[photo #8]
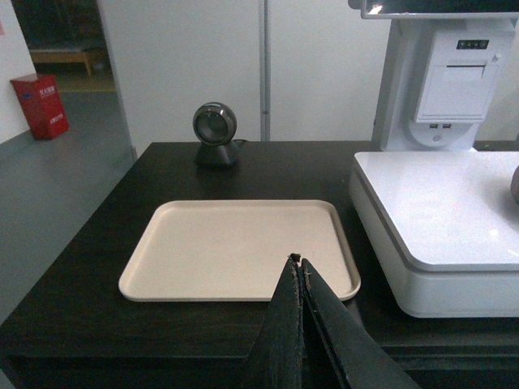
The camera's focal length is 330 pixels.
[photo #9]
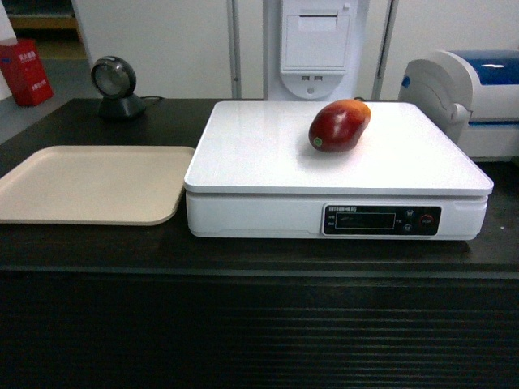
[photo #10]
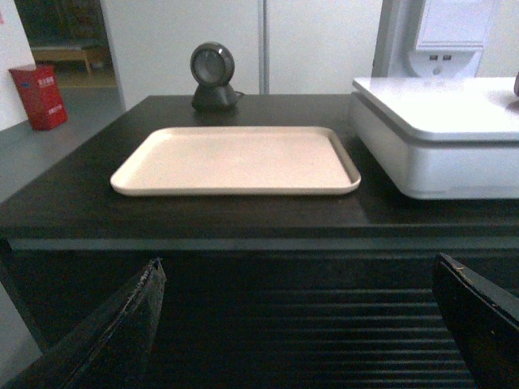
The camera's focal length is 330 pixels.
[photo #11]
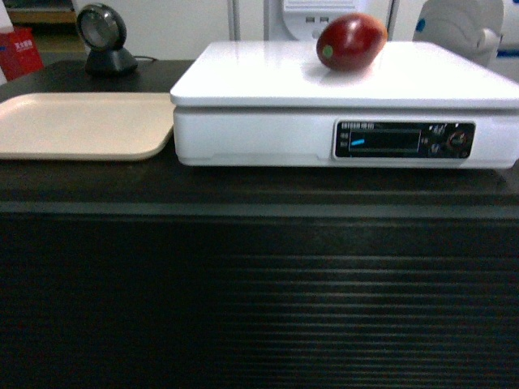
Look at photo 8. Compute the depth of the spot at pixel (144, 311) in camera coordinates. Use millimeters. 383 millimeters.
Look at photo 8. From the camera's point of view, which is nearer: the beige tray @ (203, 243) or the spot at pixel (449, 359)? The spot at pixel (449, 359).
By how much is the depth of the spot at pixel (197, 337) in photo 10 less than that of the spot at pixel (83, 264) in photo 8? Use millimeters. 68 millimeters.
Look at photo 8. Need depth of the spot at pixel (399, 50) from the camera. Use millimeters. 559 millimeters.
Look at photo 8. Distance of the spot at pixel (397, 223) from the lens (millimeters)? 377 millimeters.
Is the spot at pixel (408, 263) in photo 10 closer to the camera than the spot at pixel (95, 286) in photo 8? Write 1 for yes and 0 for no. 1
